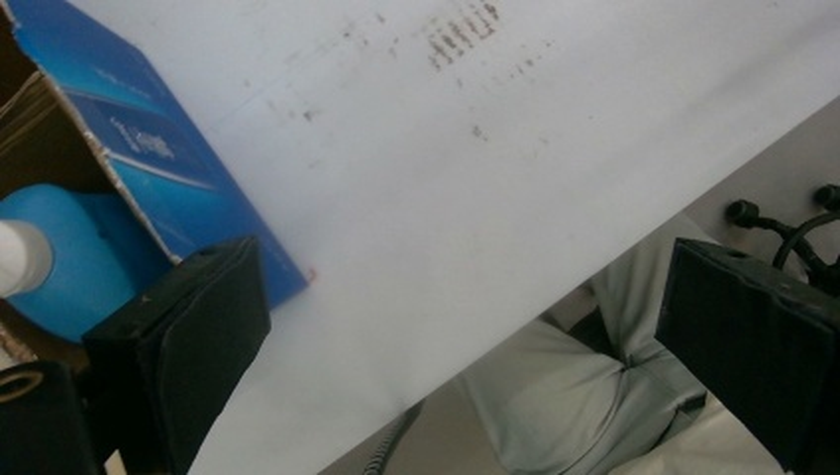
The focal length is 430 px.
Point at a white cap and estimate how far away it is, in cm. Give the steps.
Pixel: (20, 258)
Edge pixels: (26, 222), (26, 291)
Span in pixels = 291 − 222 = 69 px
Physical span ≈ 3.0 cm
Distance from the camera = focal length × physical span / span in pixels = 430 × 3.0 / 69 = 18.7 cm
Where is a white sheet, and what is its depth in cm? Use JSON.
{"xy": [417, 179], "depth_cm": 37.1}
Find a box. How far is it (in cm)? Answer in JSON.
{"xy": [149, 157], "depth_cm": 24.5}
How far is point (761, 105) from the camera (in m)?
0.378
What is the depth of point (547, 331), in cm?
55.5
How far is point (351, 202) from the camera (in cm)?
37.0
